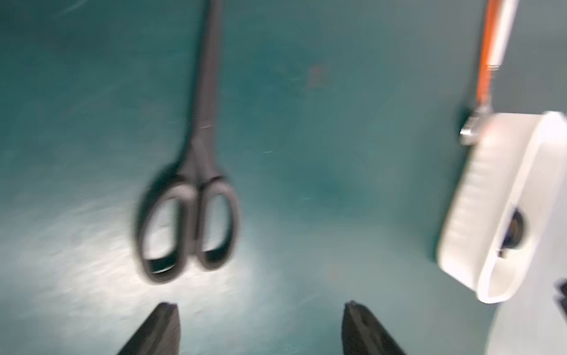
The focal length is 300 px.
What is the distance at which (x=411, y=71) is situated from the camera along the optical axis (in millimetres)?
300

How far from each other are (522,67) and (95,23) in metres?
0.552

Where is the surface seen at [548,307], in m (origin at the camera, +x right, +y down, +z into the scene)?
(0.561, 0.255, 0.702)

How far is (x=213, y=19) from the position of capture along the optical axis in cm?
17.0

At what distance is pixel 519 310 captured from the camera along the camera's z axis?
0.736m

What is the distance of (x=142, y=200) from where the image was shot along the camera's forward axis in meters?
0.179

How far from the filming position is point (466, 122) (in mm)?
398

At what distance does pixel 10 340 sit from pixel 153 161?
4.60 inches

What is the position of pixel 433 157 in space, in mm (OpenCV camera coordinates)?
(178, -24, 372)

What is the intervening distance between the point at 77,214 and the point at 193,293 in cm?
9.7

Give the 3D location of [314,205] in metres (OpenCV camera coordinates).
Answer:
(0.027, 0.022, 0.271)

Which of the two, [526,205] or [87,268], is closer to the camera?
[87,268]

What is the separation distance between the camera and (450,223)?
1.419 ft

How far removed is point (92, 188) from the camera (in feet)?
0.526

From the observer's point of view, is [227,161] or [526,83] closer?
[227,161]

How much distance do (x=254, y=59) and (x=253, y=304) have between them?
0.608 ft

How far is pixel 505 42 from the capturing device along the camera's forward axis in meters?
0.403

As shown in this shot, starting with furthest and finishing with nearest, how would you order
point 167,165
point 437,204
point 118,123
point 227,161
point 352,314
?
1. point 437,204
2. point 227,161
3. point 167,165
4. point 118,123
5. point 352,314

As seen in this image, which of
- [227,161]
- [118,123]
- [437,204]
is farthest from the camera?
[437,204]

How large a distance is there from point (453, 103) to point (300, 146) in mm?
232

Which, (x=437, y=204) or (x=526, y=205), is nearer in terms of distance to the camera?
(x=437, y=204)

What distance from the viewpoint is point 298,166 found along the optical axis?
24.7 cm

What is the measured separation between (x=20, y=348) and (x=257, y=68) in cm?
20.6
